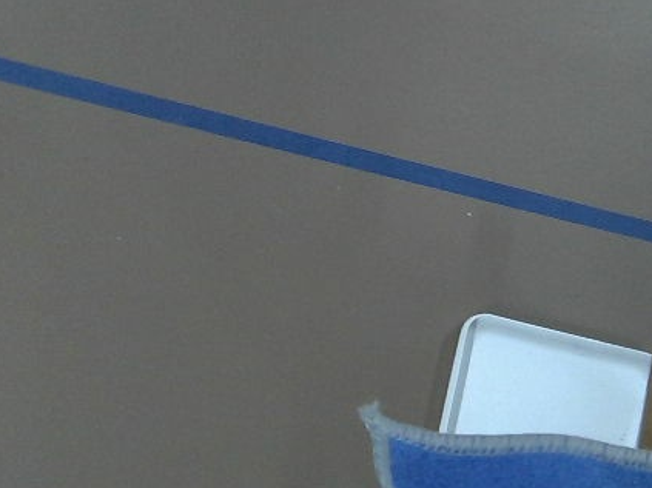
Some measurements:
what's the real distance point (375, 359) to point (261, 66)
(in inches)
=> Approximately 5.8in.
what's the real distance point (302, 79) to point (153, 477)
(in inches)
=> Approximately 7.6in.
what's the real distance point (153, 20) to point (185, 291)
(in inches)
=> Approximately 4.9in.
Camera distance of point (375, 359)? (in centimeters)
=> Approximately 33.3cm.
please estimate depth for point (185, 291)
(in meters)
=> Approximately 0.329m.
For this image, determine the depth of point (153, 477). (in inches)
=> Approximately 12.6in.
